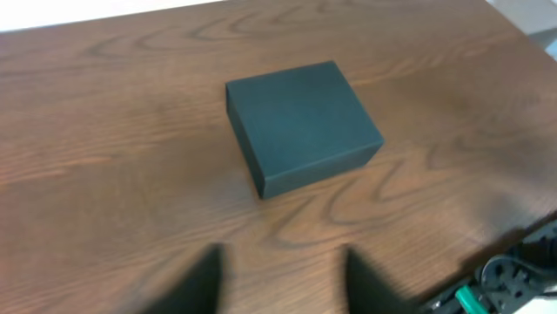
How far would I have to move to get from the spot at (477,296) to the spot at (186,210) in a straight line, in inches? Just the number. 17.5
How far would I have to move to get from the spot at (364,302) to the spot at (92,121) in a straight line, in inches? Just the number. 21.2
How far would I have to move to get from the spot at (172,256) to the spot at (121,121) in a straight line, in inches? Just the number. 9.9
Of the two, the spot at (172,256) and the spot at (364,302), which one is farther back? spot at (172,256)
